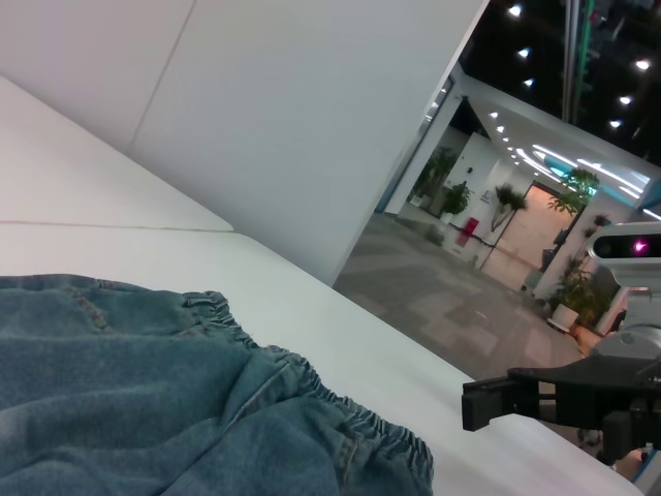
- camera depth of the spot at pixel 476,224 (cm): 510.3
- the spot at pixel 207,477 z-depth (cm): 29.7
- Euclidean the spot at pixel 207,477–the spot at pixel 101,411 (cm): 5.8
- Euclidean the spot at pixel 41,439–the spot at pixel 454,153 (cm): 508.7
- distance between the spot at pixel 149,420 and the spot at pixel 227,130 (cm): 67.6
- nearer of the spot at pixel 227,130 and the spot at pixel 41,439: spot at pixel 41,439
